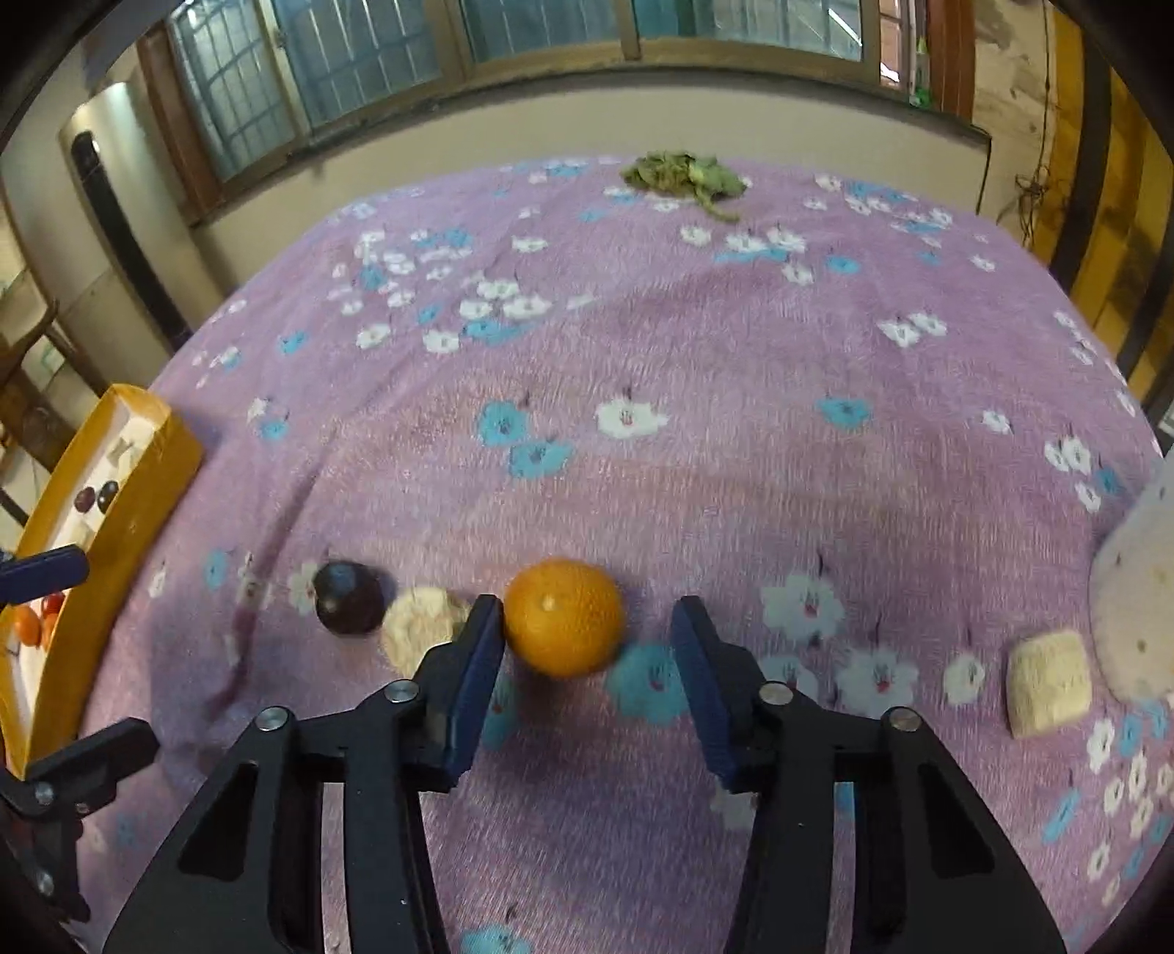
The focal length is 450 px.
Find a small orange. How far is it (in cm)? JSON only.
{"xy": [563, 615], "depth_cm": 10.4}
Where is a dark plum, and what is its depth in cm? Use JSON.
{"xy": [348, 596], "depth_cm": 12.5}
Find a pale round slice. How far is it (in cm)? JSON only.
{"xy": [422, 624], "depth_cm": 11.9}
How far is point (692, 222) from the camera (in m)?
0.276
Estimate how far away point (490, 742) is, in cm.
11.1
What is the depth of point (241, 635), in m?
0.137
